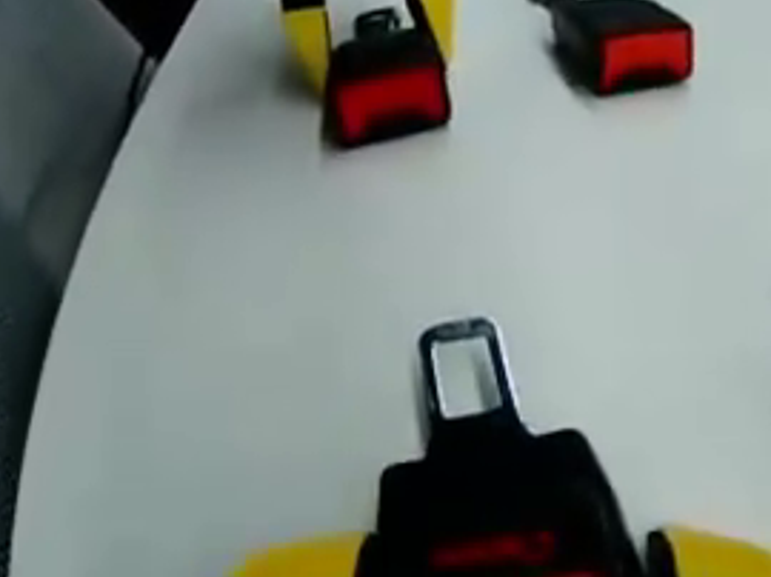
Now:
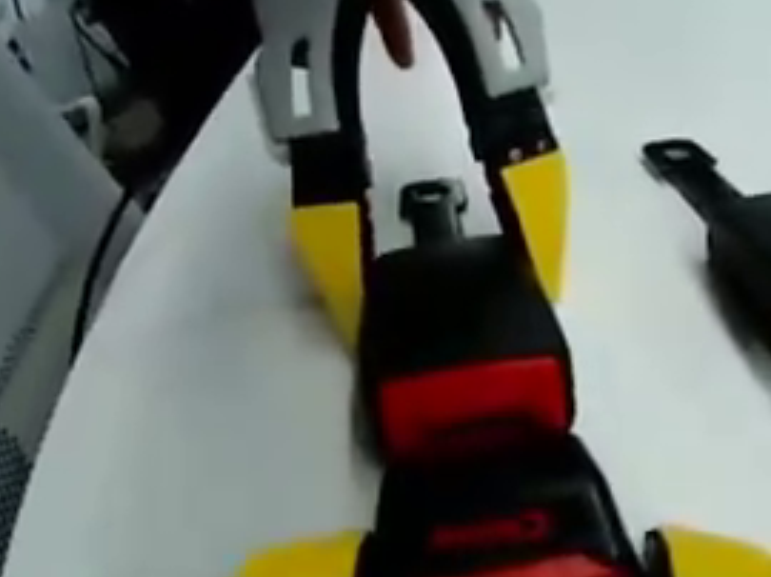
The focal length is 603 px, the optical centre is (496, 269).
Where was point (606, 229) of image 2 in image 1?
[490, 30]
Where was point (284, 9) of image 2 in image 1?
out of view
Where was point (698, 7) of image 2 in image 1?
out of view
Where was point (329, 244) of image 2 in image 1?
[308, 35]
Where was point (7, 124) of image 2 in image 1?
[51, 0]
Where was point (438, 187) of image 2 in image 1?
[380, 12]
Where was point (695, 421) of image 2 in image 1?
[527, 113]
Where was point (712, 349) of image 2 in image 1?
[546, 82]
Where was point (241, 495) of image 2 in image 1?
[244, 176]
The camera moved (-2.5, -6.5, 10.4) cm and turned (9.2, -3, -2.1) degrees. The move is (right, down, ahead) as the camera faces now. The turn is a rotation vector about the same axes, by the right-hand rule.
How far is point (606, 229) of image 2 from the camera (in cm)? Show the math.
Match in image 1: (490, 30)
Lens distortion: too large to triangulate
Estimated depth ≈ 23.0 cm
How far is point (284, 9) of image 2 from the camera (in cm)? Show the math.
Match in image 1: out of view, so can't triangulate
Estimated depth ≈ 17.4 cm
